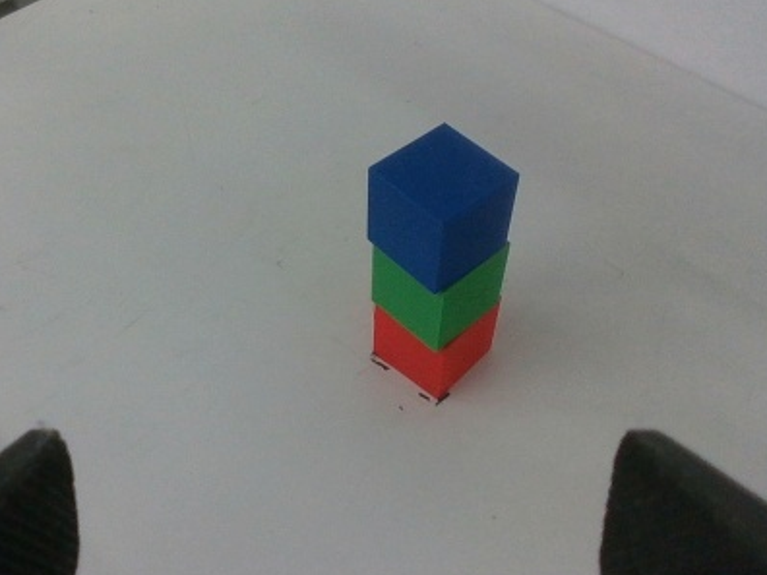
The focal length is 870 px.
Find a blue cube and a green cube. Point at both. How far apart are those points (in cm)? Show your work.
Blue cube: pixel (440, 184), depth ≈ 39.9 cm
Green cube: pixel (436, 316), depth ≈ 44.2 cm
Gap across the image ≈ 6.3 cm
Depth gap = 44.2 - 39.9 = 4.3 cm
Distance = √(gap across the image² + depth gap²) = √(6.3² + 4.3²) = 7.6 cm
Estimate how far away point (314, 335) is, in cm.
52.9
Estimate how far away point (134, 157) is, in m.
0.639
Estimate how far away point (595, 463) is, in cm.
46.9
